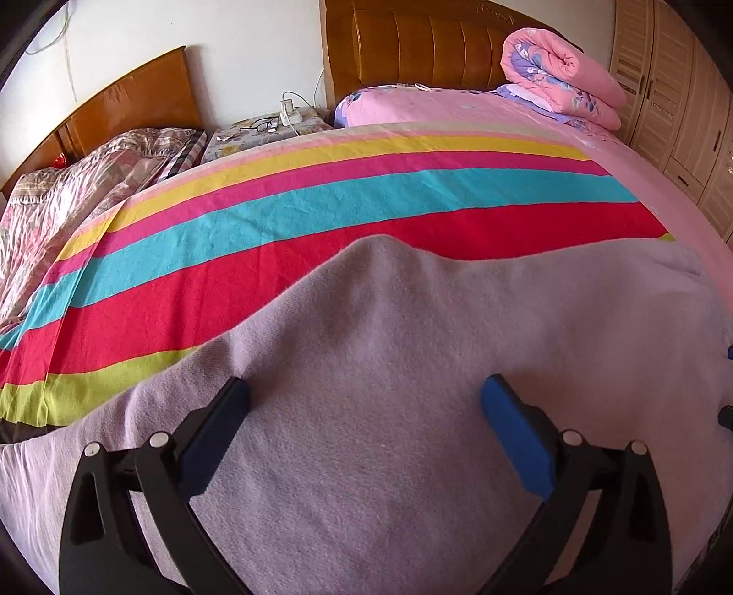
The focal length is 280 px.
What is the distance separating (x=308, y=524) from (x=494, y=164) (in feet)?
1.051

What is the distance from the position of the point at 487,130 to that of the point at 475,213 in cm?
23.0

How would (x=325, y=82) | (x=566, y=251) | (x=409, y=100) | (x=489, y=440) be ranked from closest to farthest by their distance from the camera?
(x=489, y=440) < (x=566, y=251) < (x=409, y=100) < (x=325, y=82)

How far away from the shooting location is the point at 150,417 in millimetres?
90

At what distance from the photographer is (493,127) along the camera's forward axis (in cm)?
32.8

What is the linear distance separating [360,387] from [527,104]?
4.627 feet

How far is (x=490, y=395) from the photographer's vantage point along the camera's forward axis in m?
0.097

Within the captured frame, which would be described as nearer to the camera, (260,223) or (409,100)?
(260,223)

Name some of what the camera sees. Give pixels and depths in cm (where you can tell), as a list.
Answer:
- nightstand (270, 126): 92.3 cm
- striped blanket (321, 220): 19.0 cm
- rolled pink quilt (559, 83)
- crumpled floral quilt (69, 183)
- wooden headboard (435, 46)

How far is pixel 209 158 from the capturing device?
81.4 centimetres

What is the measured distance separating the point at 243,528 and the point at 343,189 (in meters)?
0.227

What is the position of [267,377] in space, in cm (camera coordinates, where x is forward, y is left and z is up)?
(10.7, 3.9, -3.1)

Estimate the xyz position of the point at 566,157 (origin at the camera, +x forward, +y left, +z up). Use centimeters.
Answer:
(29.1, -28.9, 20.7)

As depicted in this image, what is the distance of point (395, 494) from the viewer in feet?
0.290

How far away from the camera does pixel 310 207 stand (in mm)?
200

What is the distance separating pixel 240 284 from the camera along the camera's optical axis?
0.517 ft

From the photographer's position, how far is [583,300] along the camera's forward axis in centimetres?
13.2
